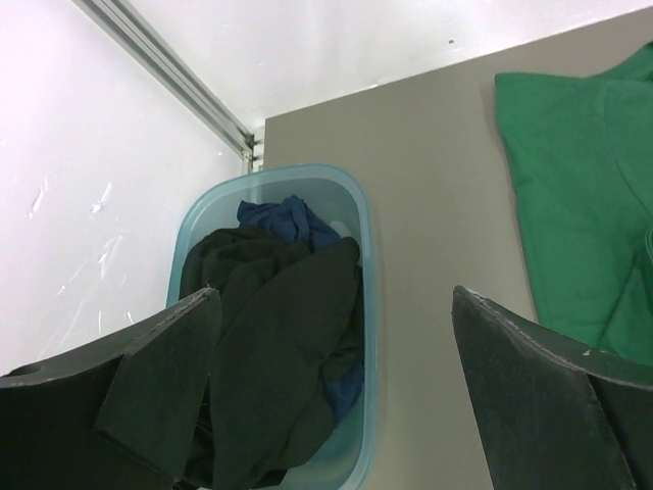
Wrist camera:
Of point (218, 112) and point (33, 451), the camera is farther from point (218, 112).
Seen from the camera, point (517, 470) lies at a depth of 0.09 m.
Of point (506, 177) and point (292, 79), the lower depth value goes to point (506, 177).
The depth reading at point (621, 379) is 0.06 m.
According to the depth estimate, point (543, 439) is 0.08 m from the camera.
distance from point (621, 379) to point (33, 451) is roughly 0.09 m
